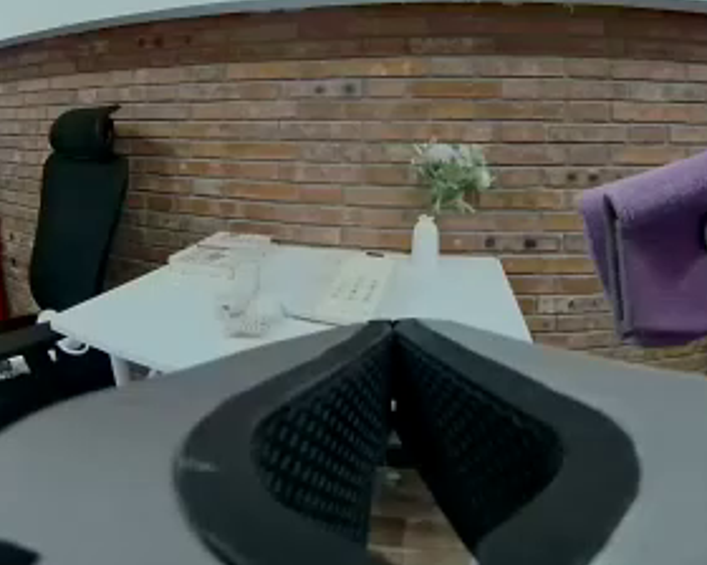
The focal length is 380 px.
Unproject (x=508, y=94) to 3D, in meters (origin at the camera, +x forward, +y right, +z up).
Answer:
(0.847, 0.406, 0.464)

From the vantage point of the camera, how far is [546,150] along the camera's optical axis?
2.888 feet

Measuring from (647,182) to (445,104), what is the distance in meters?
0.841

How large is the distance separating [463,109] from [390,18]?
322mm

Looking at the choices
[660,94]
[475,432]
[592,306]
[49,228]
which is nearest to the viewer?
[475,432]

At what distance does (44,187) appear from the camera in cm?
111.9

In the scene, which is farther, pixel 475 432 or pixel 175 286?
pixel 175 286

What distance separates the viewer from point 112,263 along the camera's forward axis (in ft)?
4.332

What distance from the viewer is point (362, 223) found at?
105.5 centimetres

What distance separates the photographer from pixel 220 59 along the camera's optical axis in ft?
3.189

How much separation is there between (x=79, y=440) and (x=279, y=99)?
42.23 inches

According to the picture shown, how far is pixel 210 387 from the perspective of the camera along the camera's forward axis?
0.086 m

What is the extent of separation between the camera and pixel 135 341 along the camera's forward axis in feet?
1.979

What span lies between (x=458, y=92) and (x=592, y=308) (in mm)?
726

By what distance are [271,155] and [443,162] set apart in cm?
50.0

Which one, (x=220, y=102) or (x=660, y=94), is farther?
(x=220, y=102)

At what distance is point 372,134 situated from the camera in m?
0.960

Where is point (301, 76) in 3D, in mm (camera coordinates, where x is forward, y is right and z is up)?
(942, -154, 555)

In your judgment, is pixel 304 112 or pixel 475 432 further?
pixel 304 112

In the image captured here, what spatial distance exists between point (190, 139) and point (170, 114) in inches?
4.51

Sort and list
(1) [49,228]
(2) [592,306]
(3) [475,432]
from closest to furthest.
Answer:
(3) [475,432] → (2) [592,306] → (1) [49,228]

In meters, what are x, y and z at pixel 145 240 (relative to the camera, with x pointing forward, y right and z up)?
(1.248, -0.708, 0.105)

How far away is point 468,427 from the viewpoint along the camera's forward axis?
0.299 feet
